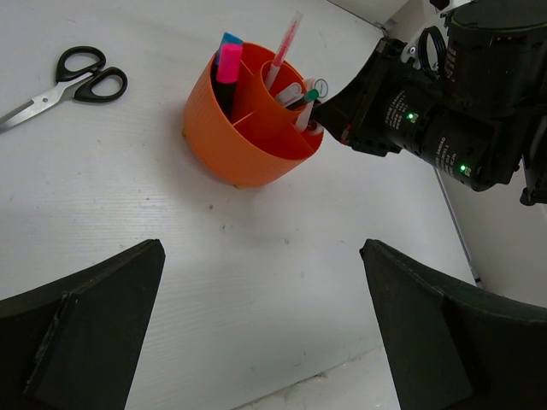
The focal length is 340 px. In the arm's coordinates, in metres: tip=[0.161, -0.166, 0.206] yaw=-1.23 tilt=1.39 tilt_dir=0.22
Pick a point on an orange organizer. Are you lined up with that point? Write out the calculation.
Orange organizer: at (248, 145)
Spot straight below the gripper: (142, 311)
Gap right in the picture: about 0.047 m
Gap up in the picture: about 0.141 m
Picture right, in the arm's axes = (cos(yaw), sin(yaw)) = (cos(-1.23), sin(-1.23)) = (0.334, -0.942)
Picture up, in the arm's axes = (-sin(yaw), cos(yaw)) = (0.942, 0.334)
Move = gap right * picture right + gap up * picture up = 0.047 * (0.334, -0.942) + 0.141 * (0.942, 0.334) = (0.149, 0.003) m
New position = tip + move = (0.161, -0.166) + (0.149, 0.003) = (0.310, -0.163) m
Length of the move = sqrt(0.149^2 + 0.003^2) = 0.149 m
Lined up (within 0.02 m)? 0.149 >= 0.02, so no
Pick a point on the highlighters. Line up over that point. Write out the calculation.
Highlighters: at (227, 61)
Spot straight below the gripper: (142, 311)
Gap right in the picture: about 0.013 m
Gap up in the picture: about 0.215 m
Picture right, in the arm's axes = (cos(yaw), sin(yaw)) = (cos(-1.23), sin(-1.23)) = (0.334, -0.942)
Picture up, in the arm's axes = (-sin(yaw), cos(yaw)) = (0.942, 0.334)
Move = gap right * picture right + gap up * picture up = 0.013 * (0.334, -0.942) + 0.215 * (0.942, 0.334) = (0.207, 0.060) m
New position = tip + move = (0.161, -0.166) + (0.207, 0.060) = (0.368, -0.106) m
Length of the move = sqrt(0.207^2 + 0.060^2) = 0.216 m
Lined up before moving (within 0.02 m)? 0.216 >= 0.02, so no
